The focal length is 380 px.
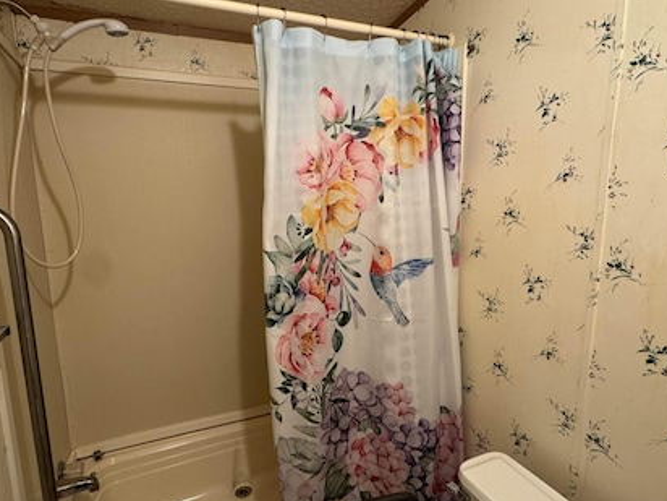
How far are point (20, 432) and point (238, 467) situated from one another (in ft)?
3.29

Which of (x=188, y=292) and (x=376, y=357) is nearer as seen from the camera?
(x=376, y=357)

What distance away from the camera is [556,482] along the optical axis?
982 millimetres

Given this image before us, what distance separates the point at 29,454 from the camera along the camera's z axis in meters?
1.07

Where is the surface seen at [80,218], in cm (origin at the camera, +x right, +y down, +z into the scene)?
(-96, -12, 140)

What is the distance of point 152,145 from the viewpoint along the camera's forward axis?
1.60 metres

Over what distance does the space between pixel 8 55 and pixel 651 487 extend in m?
2.14

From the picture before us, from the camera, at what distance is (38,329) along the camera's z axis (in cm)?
128

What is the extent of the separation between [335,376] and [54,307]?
1.22 m

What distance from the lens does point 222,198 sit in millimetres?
1742

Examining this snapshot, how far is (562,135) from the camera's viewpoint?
937mm

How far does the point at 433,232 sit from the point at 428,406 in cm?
56

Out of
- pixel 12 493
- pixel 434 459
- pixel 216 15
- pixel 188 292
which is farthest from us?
pixel 188 292

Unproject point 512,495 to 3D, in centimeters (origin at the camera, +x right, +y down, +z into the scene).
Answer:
(43, 59, 90)

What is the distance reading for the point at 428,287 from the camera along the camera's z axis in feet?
3.90

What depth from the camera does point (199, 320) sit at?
176 cm

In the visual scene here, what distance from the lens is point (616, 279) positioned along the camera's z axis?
0.84 m

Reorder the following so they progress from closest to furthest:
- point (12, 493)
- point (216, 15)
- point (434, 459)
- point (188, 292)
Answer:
point (12, 493) < point (434, 459) < point (216, 15) < point (188, 292)

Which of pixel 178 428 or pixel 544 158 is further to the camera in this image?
pixel 178 428

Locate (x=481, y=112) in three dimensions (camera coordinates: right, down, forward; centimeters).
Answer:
(45, -42, 117)

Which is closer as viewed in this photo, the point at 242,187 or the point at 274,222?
the point at 274,222

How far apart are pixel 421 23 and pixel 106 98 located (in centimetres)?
127

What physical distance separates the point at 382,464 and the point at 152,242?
1.29 meters
